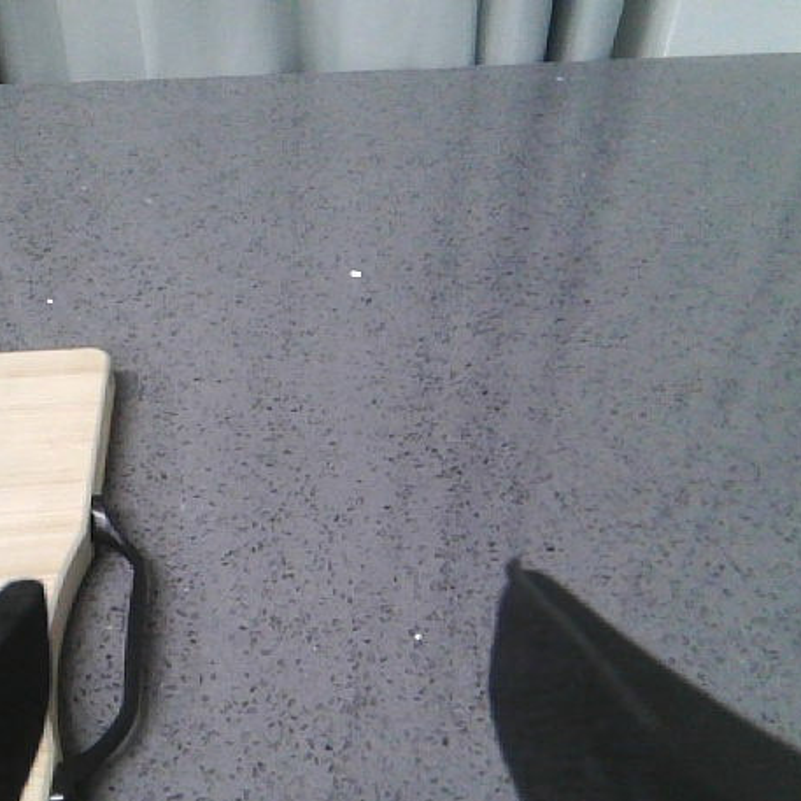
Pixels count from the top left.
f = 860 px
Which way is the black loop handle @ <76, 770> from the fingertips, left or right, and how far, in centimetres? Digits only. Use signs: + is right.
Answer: -5.7
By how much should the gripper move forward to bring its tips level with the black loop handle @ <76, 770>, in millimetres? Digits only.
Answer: 93
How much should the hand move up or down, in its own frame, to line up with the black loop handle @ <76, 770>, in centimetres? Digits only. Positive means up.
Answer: -11.1
